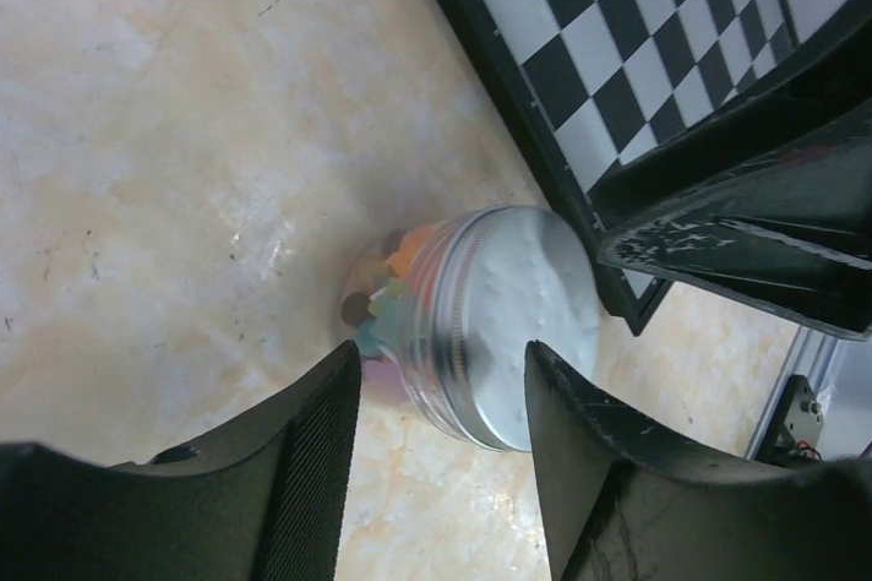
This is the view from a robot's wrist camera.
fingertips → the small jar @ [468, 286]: 2.3 centimetres
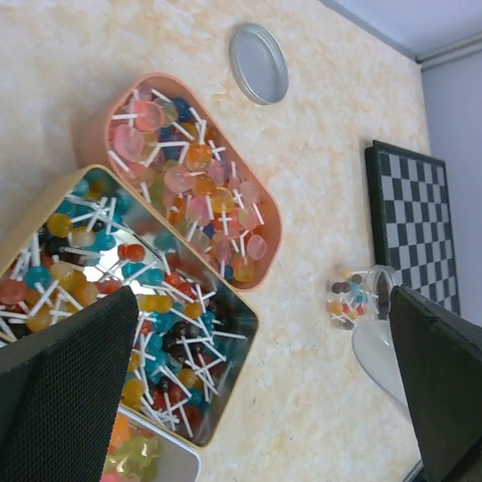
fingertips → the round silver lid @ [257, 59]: 38.9 centimetres
